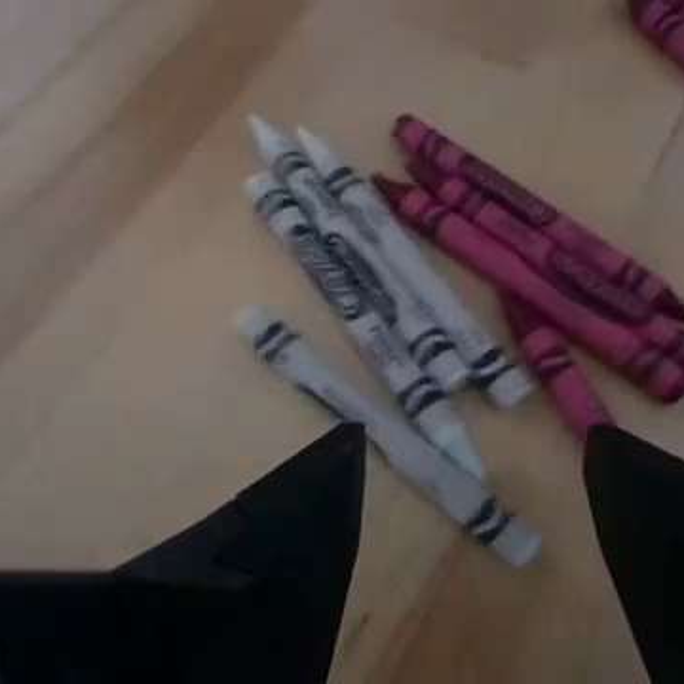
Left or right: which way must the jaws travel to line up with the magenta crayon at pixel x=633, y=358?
Right
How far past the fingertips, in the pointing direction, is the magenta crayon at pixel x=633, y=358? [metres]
Around 0.03 metres
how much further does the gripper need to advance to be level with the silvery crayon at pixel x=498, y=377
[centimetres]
Around 3 centimetres
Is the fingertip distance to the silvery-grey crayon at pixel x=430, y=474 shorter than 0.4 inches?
No
